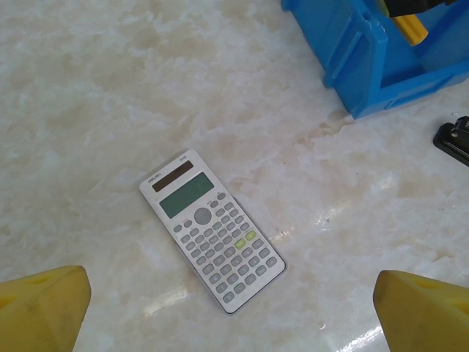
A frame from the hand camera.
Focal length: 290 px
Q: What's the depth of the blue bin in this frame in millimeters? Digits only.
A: 283
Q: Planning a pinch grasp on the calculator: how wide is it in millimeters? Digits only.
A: 77
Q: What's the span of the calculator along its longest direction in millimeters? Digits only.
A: 169
